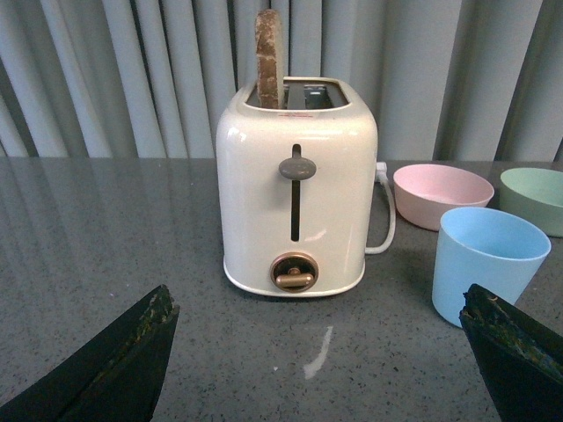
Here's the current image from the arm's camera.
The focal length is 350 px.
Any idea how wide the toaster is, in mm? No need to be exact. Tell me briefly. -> Roughly 117 mm.
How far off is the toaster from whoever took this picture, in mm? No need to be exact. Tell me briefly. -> 224 mm, roughly.
